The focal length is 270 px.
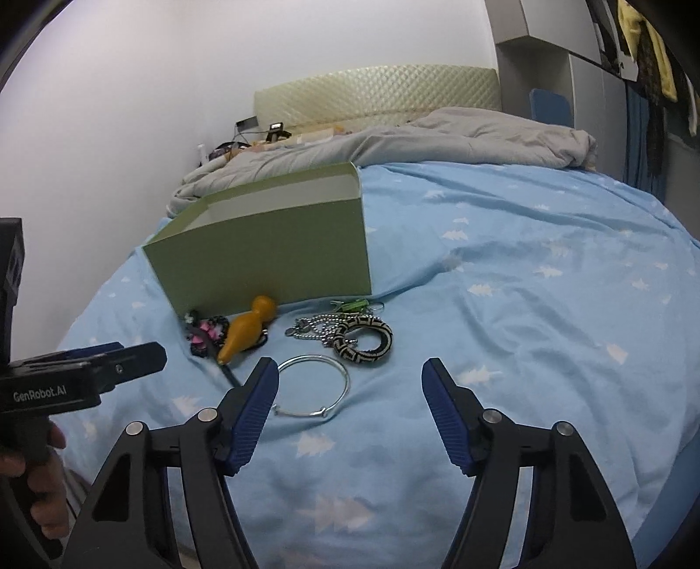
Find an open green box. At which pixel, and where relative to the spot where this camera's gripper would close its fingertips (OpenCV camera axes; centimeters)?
[271, 258], offset (-7.4, -6.9, 11.8)

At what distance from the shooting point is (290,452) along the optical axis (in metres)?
0.15

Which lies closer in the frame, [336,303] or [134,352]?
[134,352]

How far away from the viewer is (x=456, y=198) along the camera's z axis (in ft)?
1.41

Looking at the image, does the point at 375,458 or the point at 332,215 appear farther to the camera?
the point at 332,215

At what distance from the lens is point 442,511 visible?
0.352 ft

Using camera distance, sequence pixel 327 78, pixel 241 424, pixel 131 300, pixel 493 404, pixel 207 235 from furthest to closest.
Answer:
pixel 327 78 → pixel 131 300 → pixel 207 235 → pixel 493 404 → pixel 241 424

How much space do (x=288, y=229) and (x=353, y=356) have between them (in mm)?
122

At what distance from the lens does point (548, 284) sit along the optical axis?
0.23 meters

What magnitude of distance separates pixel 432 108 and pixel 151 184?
1.78 metres

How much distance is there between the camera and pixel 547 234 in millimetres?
311

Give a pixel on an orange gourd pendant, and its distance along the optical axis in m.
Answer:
(245,330), 0.226 m

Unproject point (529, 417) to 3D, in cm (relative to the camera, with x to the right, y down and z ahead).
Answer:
(12.1, 8.4, 13.4)

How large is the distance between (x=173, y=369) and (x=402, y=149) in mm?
746

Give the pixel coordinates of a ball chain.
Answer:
(321, 328)

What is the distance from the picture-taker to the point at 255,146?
1.41 meters

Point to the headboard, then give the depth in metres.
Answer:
(376, 92), 1.401 metres

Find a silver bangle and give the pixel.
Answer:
(312, 385)

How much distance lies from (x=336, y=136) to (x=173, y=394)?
144.3 centimetres

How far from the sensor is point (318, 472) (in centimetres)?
13.7

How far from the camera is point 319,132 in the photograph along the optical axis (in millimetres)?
1352

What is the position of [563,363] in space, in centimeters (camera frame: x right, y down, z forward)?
(16.6, 5.5, 15.2)

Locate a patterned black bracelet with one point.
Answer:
[362,339]
